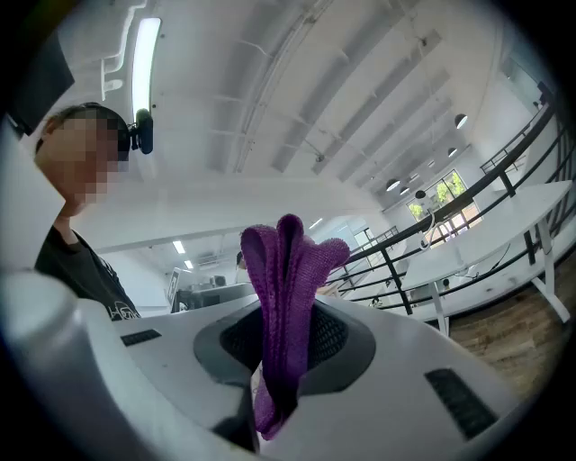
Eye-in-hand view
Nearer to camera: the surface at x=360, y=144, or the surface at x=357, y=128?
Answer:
the surface at x=357, y=128
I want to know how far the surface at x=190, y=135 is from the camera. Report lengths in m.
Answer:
approximately 1.67 m
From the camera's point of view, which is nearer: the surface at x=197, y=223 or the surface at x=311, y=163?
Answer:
the surface at x=197, y=223
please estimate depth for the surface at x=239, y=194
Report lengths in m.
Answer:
approximately 2.94 m
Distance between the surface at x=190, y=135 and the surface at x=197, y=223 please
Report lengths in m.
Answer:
approximately 1.57 m
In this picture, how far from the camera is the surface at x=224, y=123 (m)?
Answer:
approximately 1.80 m
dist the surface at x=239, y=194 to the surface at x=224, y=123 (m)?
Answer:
approximately 1.50 m
